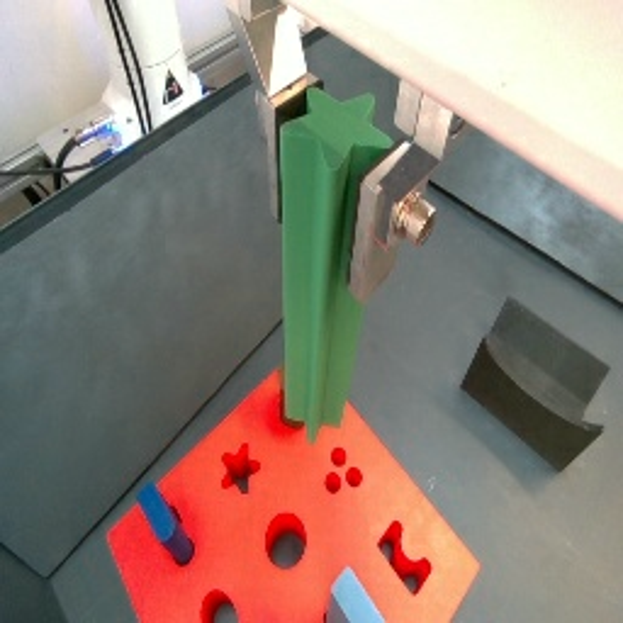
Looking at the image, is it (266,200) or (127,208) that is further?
(266,200)

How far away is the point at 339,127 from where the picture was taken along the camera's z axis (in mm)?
124

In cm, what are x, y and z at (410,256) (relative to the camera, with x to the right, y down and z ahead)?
(15.5, -6.3, 55.8)

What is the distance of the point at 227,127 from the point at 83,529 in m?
0.362

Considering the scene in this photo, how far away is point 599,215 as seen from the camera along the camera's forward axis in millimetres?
512

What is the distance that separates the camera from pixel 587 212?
51.8 centimetres

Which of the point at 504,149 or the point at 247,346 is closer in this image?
the point at 247,346

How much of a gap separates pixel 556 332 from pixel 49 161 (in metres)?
0.828

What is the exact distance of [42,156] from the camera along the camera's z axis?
27.70 inches

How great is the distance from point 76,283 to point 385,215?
0.362 m

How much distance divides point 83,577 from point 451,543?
0.343 metres

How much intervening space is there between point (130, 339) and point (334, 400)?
0.901ft

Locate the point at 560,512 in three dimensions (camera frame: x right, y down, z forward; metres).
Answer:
(0.263, 0.152, 0.386)

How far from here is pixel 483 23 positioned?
6.8 cm

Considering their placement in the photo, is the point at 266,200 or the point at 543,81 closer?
the point at 543,81

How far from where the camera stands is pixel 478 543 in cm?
37.3

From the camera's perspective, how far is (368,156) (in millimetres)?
122

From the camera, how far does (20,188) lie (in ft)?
2.264

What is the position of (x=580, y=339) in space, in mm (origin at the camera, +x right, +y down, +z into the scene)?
(356, 24, 486)

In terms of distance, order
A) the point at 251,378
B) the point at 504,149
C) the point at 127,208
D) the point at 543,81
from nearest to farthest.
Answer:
the point at 543,81, the point at 127,208, the point at 251,378, the point at 504,149

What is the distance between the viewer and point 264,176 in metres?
0.483

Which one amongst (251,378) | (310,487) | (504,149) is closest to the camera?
(310,487)

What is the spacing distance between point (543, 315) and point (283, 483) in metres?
0.389
